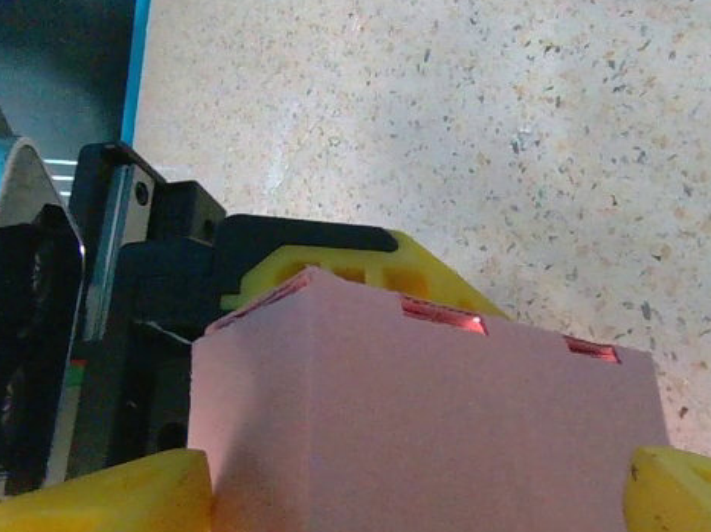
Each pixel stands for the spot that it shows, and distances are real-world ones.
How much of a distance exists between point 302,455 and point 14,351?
0.041 m

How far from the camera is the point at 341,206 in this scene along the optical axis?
298 mm

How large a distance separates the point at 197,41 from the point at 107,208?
1.144ft

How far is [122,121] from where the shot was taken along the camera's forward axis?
0.647 meters

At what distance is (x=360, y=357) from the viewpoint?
0.089 m

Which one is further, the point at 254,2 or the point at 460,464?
the point at 254,2

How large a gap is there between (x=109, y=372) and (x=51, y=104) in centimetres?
57.4

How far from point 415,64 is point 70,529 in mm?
217

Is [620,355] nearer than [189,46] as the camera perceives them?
Yes

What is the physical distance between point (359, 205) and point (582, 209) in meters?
0.124

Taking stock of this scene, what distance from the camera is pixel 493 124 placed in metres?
0.213

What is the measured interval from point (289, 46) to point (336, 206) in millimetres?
104

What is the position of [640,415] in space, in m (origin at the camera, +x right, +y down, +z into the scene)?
(0.064, 0.033, 0.128)

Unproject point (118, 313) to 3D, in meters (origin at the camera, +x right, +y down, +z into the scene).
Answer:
(-0.049, 0.010, 0.128)

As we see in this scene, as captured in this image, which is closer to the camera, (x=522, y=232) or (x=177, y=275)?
(x=177, y=275)

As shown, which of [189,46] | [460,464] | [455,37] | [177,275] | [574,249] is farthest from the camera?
[189,46]

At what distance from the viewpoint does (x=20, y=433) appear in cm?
8.8

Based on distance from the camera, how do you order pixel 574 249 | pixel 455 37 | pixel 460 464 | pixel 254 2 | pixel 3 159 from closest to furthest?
pixel 3 159
pixel 460 464
pixel 574 249
pixel 455 37
pixel 254 2

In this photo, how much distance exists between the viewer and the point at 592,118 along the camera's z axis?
0.589 feet

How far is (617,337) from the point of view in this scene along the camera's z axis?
0.175 meters

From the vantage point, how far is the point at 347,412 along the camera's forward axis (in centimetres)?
8.4

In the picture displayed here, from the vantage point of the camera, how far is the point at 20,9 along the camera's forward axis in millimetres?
561

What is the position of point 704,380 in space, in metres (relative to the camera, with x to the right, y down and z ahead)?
(0.095, 0.031, 0.154)
